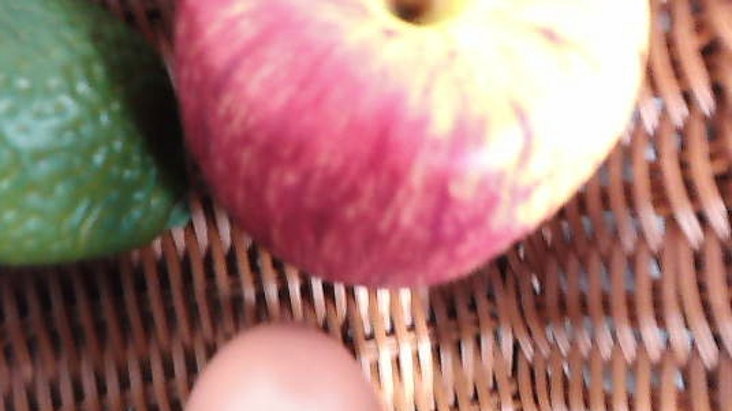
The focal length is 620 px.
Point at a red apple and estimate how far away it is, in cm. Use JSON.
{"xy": [387, 148], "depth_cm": 7.7}
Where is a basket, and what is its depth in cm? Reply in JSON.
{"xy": [585, 343], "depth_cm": 13.4}
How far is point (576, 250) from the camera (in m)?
0.131
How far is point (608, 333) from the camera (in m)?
0.129
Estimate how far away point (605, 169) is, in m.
0.123
